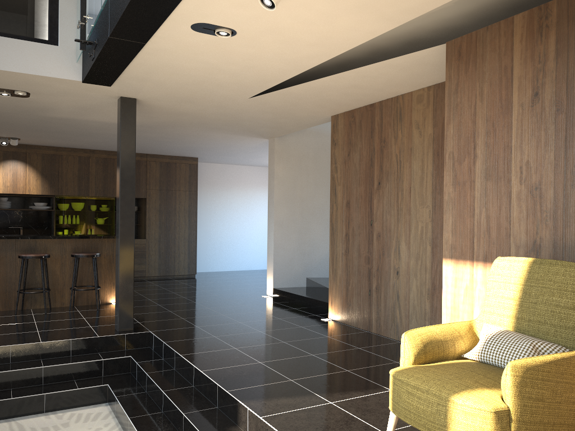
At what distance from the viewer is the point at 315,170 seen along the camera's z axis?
28.4ft

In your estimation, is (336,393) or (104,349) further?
(104,349)

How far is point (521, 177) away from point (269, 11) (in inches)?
78.6

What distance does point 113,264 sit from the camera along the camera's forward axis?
24.9 ft

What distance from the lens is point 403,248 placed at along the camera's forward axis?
5.38 metres

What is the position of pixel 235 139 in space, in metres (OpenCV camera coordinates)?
(-0.90, -1.44, 8.63)

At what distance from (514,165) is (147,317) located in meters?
4.93

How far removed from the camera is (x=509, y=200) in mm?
3345

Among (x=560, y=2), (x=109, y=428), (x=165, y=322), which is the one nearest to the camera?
(x=560, y=2)

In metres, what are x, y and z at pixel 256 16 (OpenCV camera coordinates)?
(-0.21, -1.41, 3.40)

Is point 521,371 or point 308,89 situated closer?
point 521,371

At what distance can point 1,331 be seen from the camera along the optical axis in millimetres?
5615

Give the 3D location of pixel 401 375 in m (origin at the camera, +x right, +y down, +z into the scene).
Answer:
(0.61, 0.81, 2.64)

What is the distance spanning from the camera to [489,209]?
11.4 feet

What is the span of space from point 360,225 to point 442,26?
8.16 ft

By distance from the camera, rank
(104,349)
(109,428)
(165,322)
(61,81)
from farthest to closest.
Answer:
(165,322) → (104,349) → (61,81) → (109,428)

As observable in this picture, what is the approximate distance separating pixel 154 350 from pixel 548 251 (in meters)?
4.17

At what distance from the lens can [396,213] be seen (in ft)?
18.0

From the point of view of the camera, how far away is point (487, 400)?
7.46 feet

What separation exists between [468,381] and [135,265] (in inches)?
359

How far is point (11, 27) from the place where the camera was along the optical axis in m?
23.5

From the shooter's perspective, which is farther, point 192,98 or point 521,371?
point 192,98

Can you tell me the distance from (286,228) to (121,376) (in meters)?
3.99
